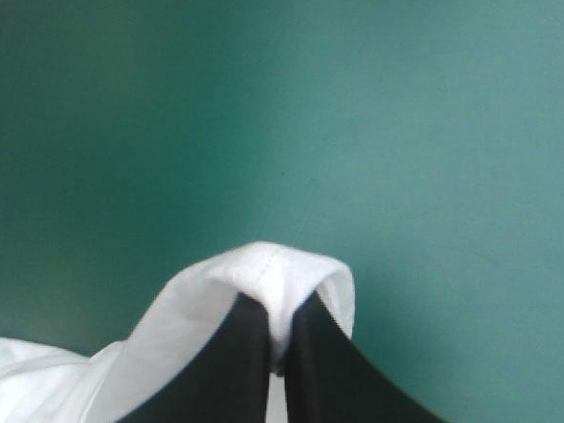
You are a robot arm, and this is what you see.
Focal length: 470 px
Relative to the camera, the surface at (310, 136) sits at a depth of 9.6 in.
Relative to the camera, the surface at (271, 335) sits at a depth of 3.9 in.
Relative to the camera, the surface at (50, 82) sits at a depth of 10.9 in.
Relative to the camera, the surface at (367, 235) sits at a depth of 9.1 in.
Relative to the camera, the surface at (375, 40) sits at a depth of 9.8 in.
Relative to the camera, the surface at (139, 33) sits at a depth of 10.7 in.
